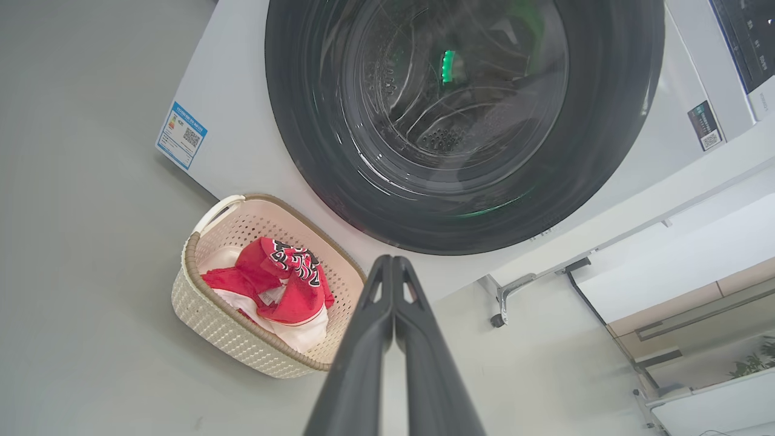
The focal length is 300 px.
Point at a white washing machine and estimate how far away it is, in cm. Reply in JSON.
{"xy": [456, 126], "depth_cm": 43.7}
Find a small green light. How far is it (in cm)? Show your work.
Location: (448, 59)
Opposite edges: (446, 82), (448, 50)
Size in the image = sqrt((448 - 446)^2 + (82 - 50)^2) = 32 px
Real size: about 4.1 cm
Distance from the camera = focal length * real size / size in the image = 300 * 4.1 / 32 = 38.4 cm
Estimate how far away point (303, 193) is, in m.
0.503
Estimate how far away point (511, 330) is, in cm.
124.1
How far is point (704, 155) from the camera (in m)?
0.339
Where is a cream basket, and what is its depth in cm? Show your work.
Location: (246, 217)
Opposite edges: (230, 355), (304, 218)
Size in the image = sqrt((304 - 230)^2 + (355 - 218)^2) = 156 px
Real size: about 23.0 cm
Distance from the camera = focal length * real size / size in the image = 300 * 23.0 / 156 = 44.2 cm
